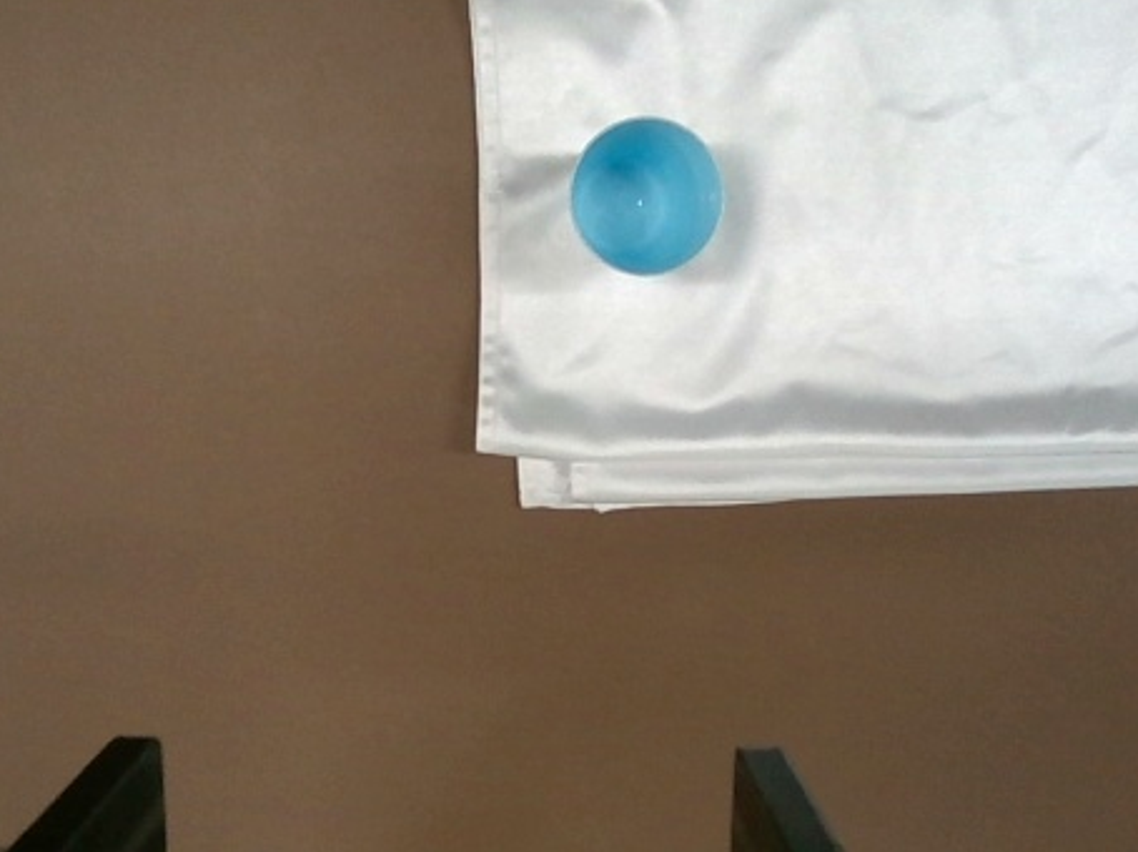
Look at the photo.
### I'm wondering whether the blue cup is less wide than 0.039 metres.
no

